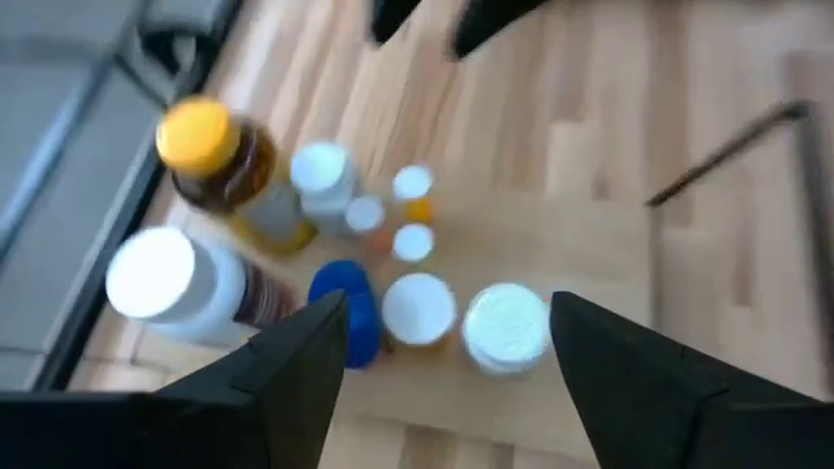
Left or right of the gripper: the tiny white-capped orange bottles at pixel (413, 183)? To bring the tool in line with the tiny white-capped orange bottles at pixel (413, 183), nudge it left.
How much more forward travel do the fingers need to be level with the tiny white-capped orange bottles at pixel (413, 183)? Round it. Along the gripper's pointing direction, the tiny white-capped orange bottles at pixel (413, 183) lies ahead of the fingertips by 22 centimetres.
